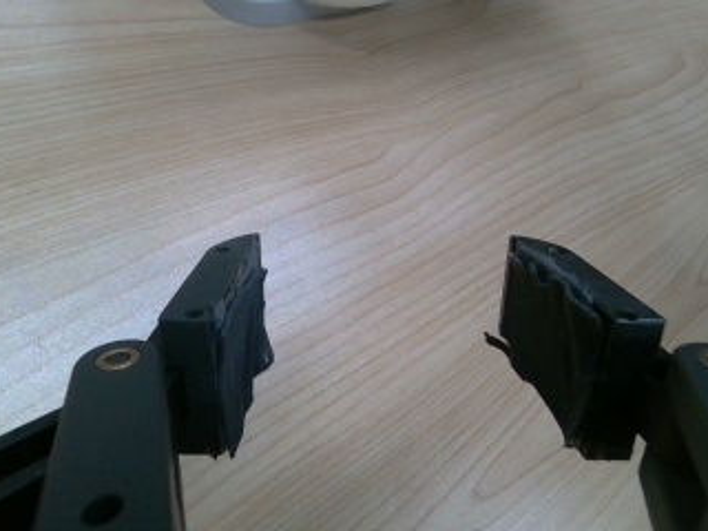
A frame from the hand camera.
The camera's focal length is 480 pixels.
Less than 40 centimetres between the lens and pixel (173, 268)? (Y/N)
Y
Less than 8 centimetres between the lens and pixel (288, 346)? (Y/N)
N
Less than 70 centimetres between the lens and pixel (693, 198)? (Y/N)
Y
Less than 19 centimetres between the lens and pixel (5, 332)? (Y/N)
Y
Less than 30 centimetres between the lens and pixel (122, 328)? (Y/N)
Y
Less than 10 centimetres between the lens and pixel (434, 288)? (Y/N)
N
